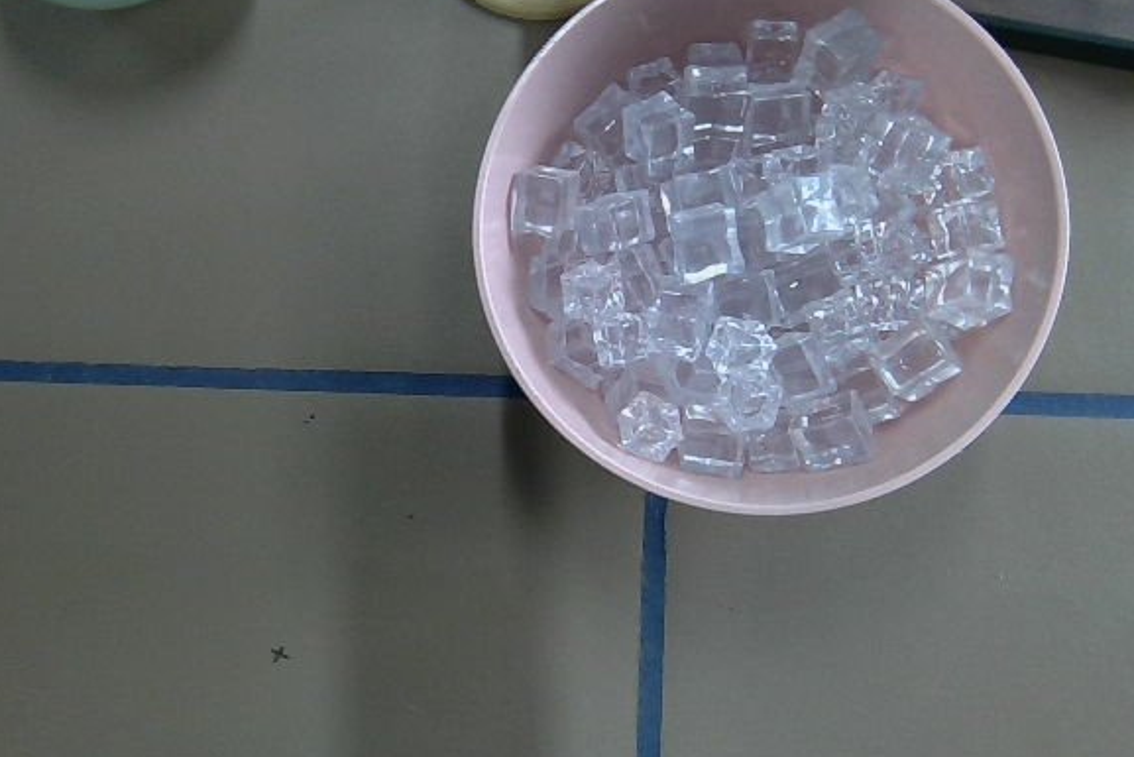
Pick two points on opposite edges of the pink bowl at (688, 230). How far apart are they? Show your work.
Physical size ≈ 20.5 cm
Edges: (474, 230), (1068, 230)
Apparent size = 1068 - 474 = 594 px
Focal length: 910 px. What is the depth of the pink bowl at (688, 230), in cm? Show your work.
Distance = focal length · physical size / apparent size = 910 · 20.5 / 594 = 31.4 cm
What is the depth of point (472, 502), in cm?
41.3
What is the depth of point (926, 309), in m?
0.343
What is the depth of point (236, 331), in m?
0.431
